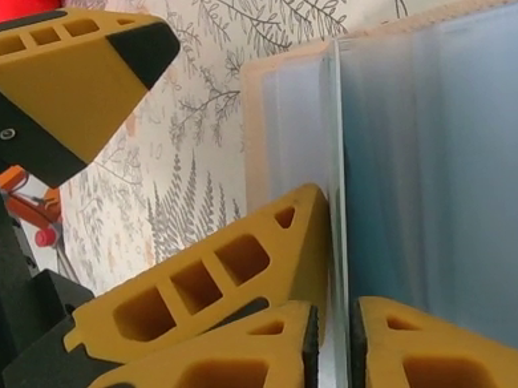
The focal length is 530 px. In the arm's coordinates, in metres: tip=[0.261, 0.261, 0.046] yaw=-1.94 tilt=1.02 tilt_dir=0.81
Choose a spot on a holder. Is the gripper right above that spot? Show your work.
Holder: pixel (284, 136)
Where the gripper would land: (450, 287)
Gap right in the image: about -0.071 m
Gap up in the image: about 0.024 m
Image right, in the arm's axes = (cos(yaw), sin(yaw)) = (cos(-1.94), sin(-1.94)) = (-0.361, -0.933)
Image up, in the arm's axes = (-sin(yaw), cos(yaw)) = (0.933, -0.361)
Move = gap right * image right + gap up * image up = -0.071 * (-0.361, -0.933) + 0.024 * (0.933, -0.361) = (0.048, 0.058) m
Goal = tip + move = (0.261, 0.261) + (0.048, 0.058) = (0.309, 0.319) m
Distance to move = sqrt(0.048^2 + 0.058^2) = 0.075 m
Lined up (within 0.02 m)? 0.075 >= 0.02, so no
